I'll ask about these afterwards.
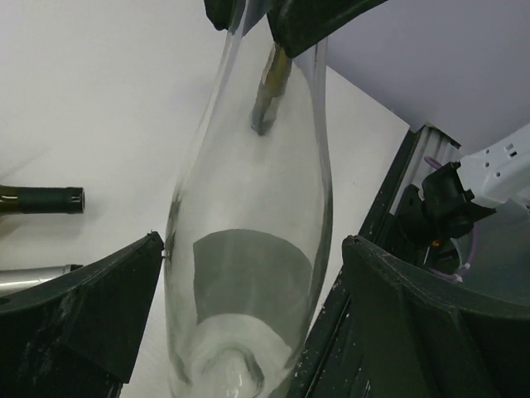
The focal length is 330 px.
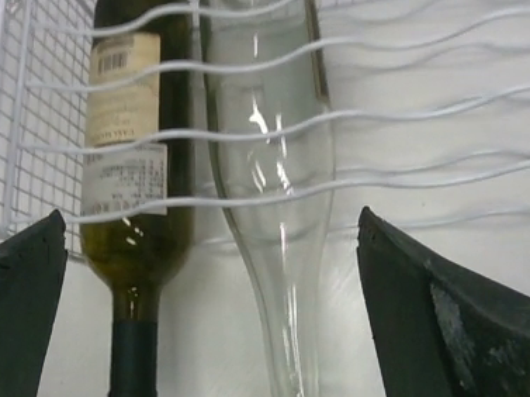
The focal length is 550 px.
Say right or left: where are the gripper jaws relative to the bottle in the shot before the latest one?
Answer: Right.
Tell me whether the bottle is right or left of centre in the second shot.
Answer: Left.
